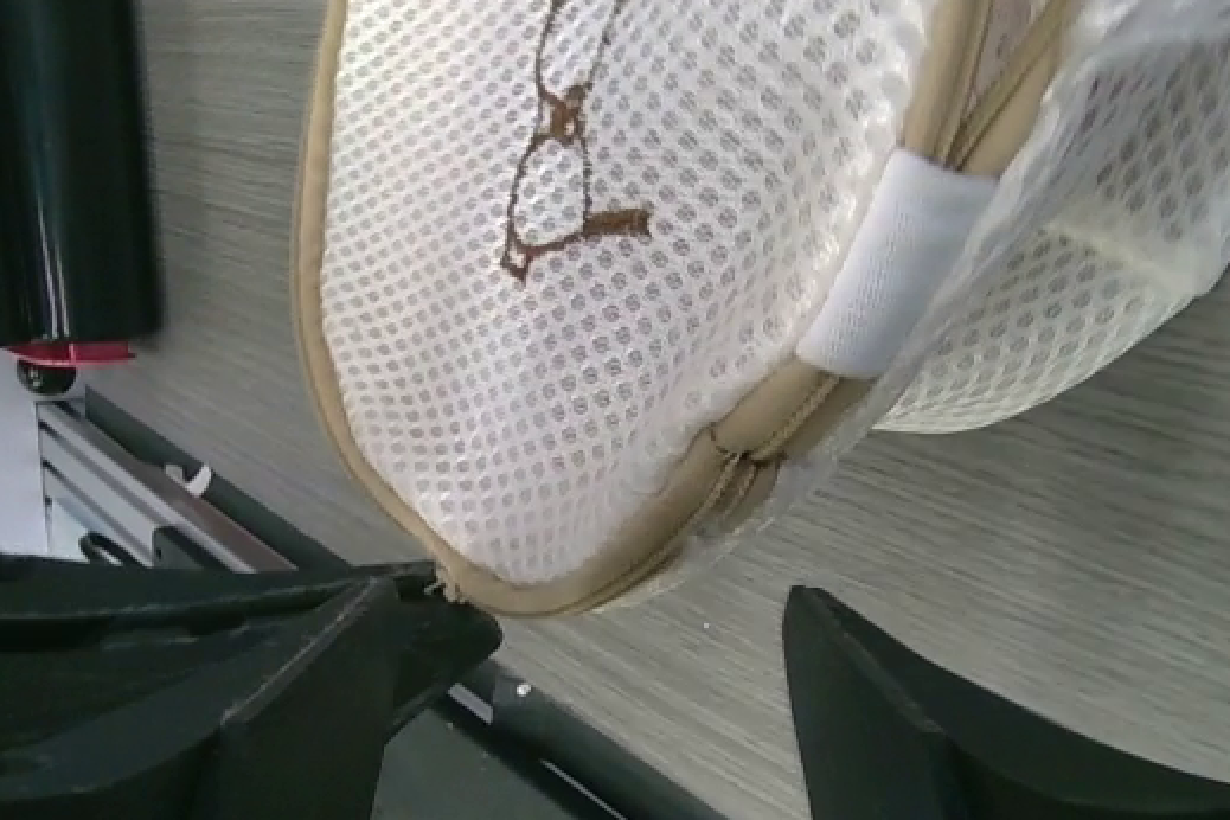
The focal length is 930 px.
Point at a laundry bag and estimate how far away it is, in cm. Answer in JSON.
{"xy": [678, 212], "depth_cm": 13.5}
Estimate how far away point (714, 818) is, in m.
0.294
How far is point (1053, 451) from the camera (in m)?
0.200
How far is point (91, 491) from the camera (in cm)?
60.8
